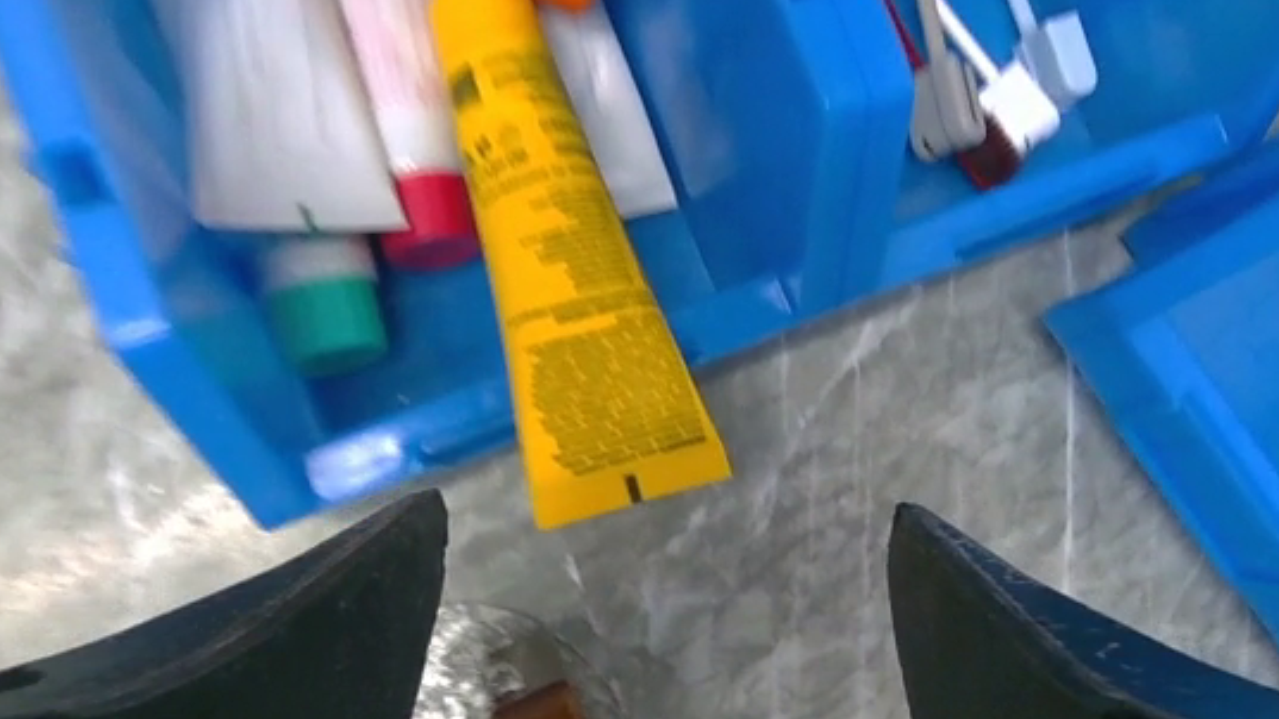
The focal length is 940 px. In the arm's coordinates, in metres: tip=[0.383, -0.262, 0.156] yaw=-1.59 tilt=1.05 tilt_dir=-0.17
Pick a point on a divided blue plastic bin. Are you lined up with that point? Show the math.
Divided blue plastic bin: pixel (801, 94)
Where the gripper would land, going straight down: (569, 532)
Error right in the picture ≈ 0.034 m
Error up in the picture ≈ 0.091 m
Picture right, in the arm's axes = (cos(yaw), sin(yaw)) = (cos(-1.59), sin(-1.59)) = (-0.019, -1.000)
Picture up, in the arm's axes = (-sin(yaw), cos(yaw)) = (1.000, -0.019)
Move = error right · picture right + error up · picture up = 0.034 · (-0.019, -1.000) + 0.091 · (1.000, -0.019) = (0.090, -0.036) m
Goal = tip + move = (0.383, -0.262) + (0.090, -0.036) = (0.473, -0.298) m
Distance to move = √(0.090² + (-0.036)²) = 0.097 m
Lined up (within 0.02 m)? 0.097 ≥ 0.02, so no
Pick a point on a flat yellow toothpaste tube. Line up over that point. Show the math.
Flat yellow toothpaste tube: pixel (568, 286)
Where the gripper would land, going straight down: (569, 532)
Error right in the picture ≈ -0.010 m
Error up in the picture ≈ 0.056 m
Picture right, in the arm's axes = (cos(yaw), sin(yaw)) = (cos(-1.59), sin(-1.59)) = (-0.019, -1.000)
Picture up, in the arm's axes = (-sin(yaw), cos(yaw)) = (1.000, -0.019)
Move = error right · picture right + error up · picture up = -0.010 · (-0.019, -1.000) + 0.056 · (1.000, -0.019) = (0.056, 0.009) m
Goal = tip + move = (0.383, -0.262) + (0.056, 0.009) = (0.439, -0.253) m
Distance to move = √(0.056² + 0.009²) = 0.057 m
Already lined up (within 0.02 m)? 0.057 ≥ 0.02, so no
